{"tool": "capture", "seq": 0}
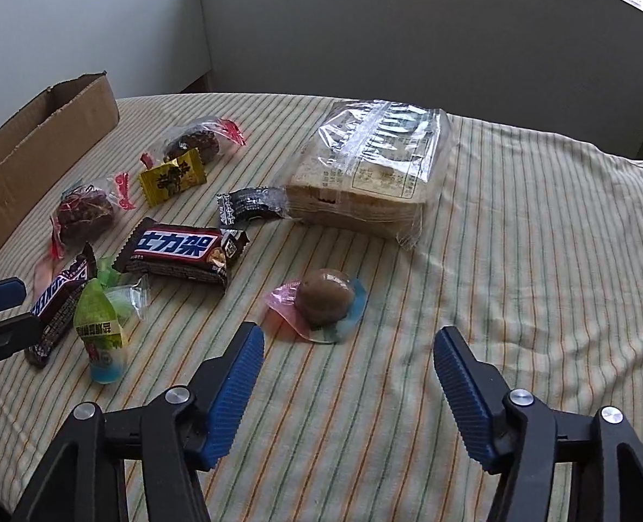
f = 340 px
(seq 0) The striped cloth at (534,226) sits 18.7 centimetres from the camera.
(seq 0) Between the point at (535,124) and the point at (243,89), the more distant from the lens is the point at (243,89).
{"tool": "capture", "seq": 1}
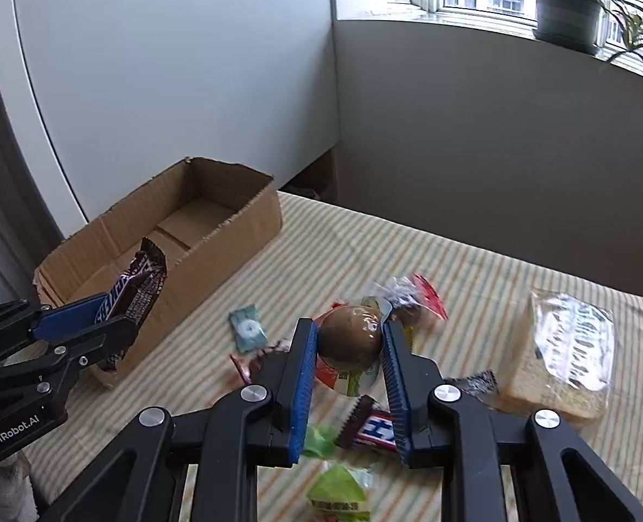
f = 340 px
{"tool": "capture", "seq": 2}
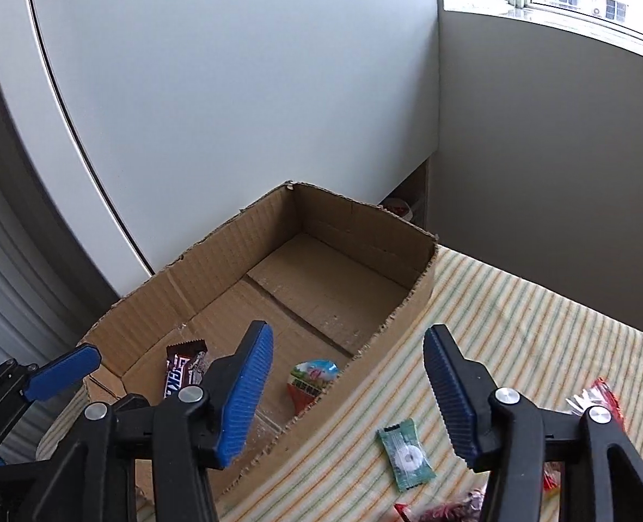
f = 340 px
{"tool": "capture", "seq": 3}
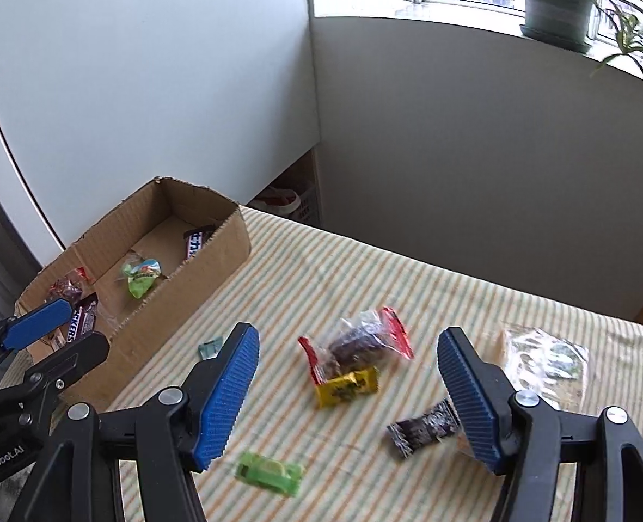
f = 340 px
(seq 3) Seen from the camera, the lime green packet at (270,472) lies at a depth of 20.6 centimetres.
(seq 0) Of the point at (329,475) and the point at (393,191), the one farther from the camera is the point at (393,191).
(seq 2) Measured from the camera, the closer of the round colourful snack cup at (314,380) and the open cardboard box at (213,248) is the round colourful snack cup.
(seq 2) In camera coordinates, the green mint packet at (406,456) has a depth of 18.4 centimetres.
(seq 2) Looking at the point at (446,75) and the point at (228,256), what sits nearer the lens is the point at (228,256).
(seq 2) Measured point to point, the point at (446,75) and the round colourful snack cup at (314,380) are 61.8 centimetres apart.
